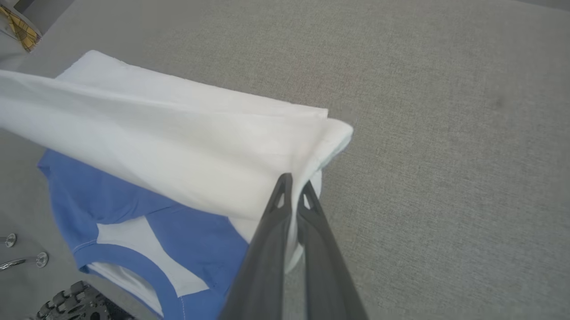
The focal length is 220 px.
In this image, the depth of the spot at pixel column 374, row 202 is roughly 18 centimetres.
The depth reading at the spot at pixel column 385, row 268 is 17 centimetres.
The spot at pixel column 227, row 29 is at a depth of 27 centimetres.
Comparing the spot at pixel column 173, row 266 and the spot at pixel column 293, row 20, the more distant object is the spot at pixel column 293, row 20.
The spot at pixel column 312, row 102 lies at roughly 22 centimetres from the camera.
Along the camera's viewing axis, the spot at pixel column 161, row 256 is 19 centimetres out.
